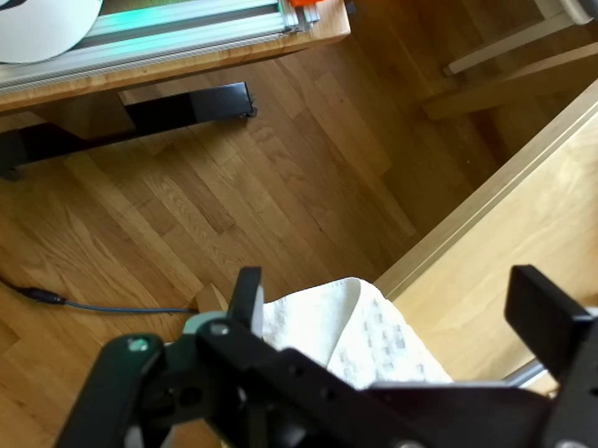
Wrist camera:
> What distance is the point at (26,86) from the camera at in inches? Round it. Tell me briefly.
About 15 in from the camera.
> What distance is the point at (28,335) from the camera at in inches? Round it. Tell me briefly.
About 41 in from the camera.
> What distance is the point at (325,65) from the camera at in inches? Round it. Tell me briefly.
About 47 in from the camera.
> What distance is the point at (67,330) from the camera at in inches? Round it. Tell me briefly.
About 42 in from the camera.
